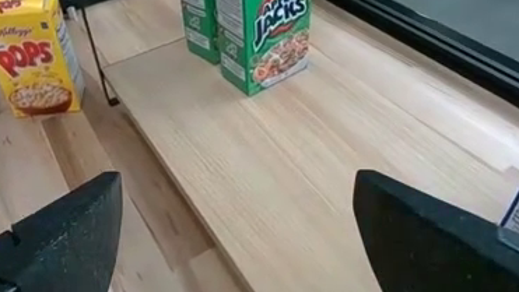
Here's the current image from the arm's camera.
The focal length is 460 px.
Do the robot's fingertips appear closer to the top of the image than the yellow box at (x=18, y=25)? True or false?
false
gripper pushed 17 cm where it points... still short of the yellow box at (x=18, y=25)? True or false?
true
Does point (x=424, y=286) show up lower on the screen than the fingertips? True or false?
true
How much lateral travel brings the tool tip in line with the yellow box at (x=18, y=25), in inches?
7.3 left
